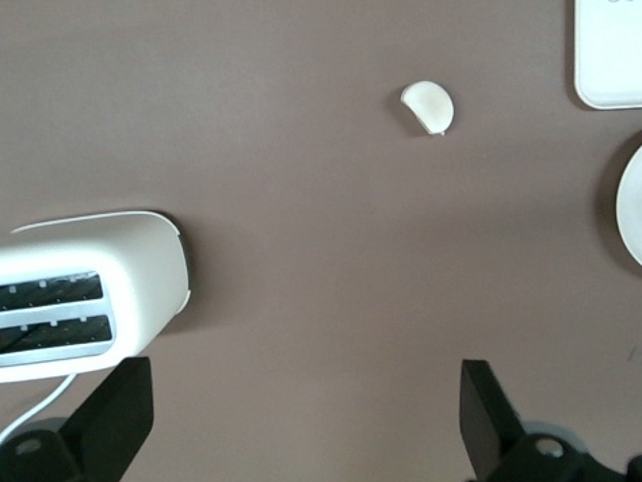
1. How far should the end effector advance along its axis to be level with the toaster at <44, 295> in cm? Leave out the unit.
34.1
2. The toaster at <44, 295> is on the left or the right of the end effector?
left
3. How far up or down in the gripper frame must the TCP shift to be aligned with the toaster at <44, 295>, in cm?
down by 6.9
